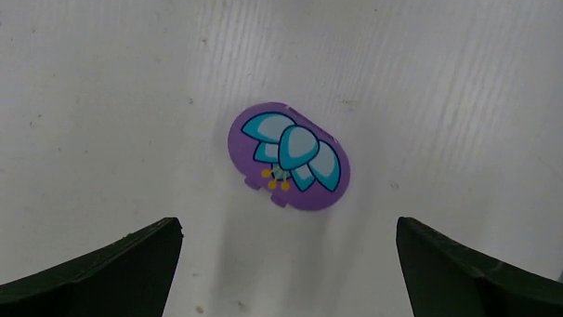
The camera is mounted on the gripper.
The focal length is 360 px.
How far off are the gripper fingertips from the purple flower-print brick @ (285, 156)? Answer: 4.1 cm
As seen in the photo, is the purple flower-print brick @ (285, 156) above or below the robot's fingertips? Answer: above
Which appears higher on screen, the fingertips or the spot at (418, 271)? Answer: the fingertips
